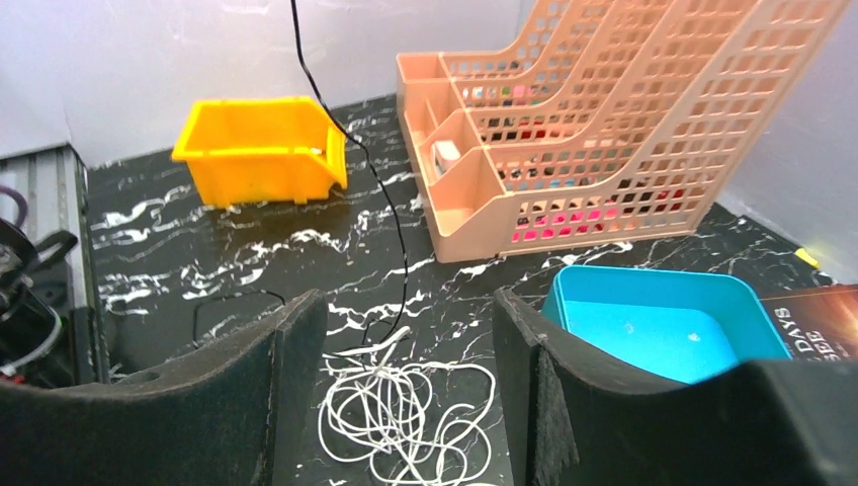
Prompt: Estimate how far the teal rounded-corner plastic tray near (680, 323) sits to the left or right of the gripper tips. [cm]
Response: right: 26.0 cm

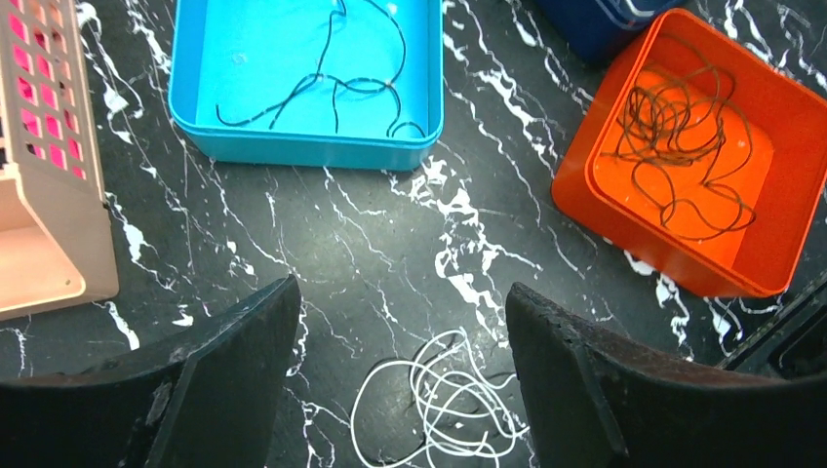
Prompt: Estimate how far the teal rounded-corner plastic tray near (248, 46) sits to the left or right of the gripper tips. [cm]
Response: left: 12.6 cm

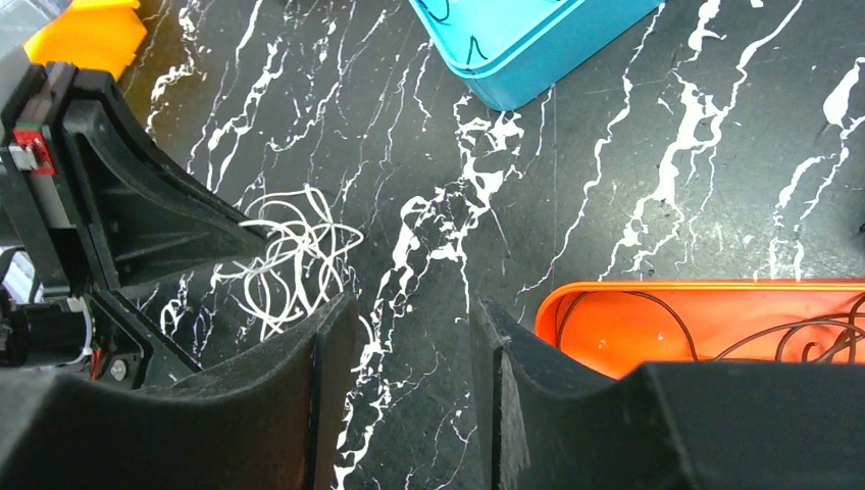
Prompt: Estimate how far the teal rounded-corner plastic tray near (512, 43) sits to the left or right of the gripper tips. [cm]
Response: right: 4.8 cm

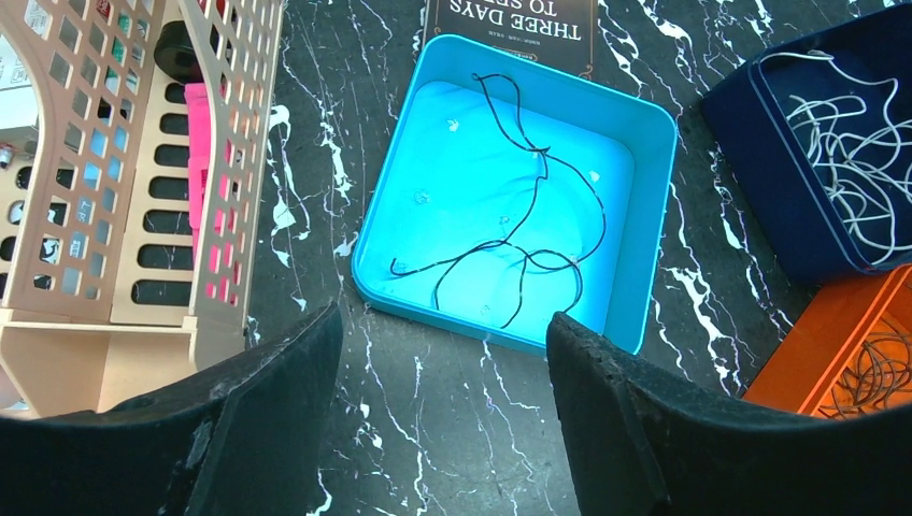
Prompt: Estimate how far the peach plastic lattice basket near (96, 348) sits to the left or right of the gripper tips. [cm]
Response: left: 20.7 cm

